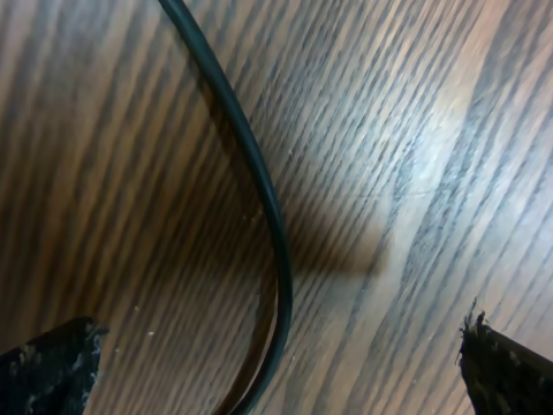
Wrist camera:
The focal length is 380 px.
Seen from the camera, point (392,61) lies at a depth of 8.8 cm.
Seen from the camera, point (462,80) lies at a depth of 9.3 cm.
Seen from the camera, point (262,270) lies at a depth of 10.2 cm.
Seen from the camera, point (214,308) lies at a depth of 10.4 cm.
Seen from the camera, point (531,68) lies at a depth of 9.5 cm.
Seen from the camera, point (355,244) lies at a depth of 10.5 cm.
